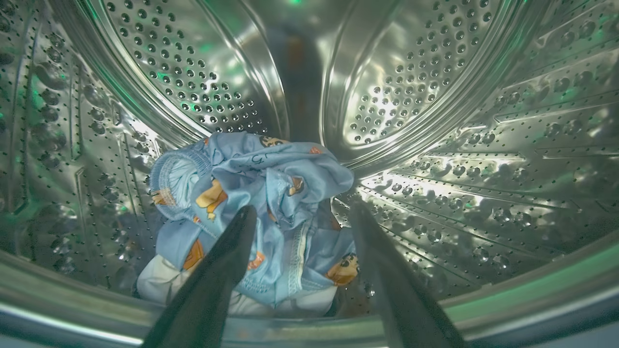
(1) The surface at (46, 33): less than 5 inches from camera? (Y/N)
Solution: N.
